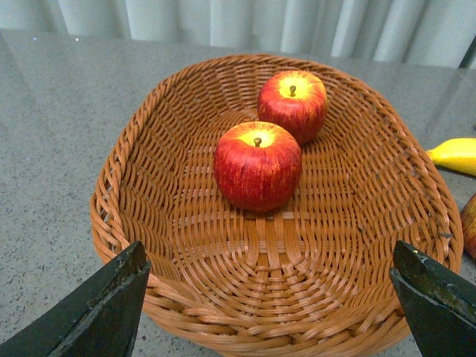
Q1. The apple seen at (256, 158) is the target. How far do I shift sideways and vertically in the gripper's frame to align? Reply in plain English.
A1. Aligning the claw with the apple seen at (256, 158) in the gripper's frame takes 0.2 in right and 0.9 in down.

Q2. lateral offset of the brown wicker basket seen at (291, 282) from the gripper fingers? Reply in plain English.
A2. Probably 1.1 in right.

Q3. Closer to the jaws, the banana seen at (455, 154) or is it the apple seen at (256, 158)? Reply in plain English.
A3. The apple is the nearer one.

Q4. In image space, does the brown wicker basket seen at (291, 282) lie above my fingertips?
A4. No.

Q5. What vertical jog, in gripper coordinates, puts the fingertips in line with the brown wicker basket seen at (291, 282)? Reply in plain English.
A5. You'd move 3.7 in down.

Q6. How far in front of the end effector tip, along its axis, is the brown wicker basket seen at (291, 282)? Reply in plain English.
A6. 2.6 in in the pointing direction.

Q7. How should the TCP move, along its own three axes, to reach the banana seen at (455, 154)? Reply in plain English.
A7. You'd move 8.5 in right, 2.2 in down and 7.9 in forward.

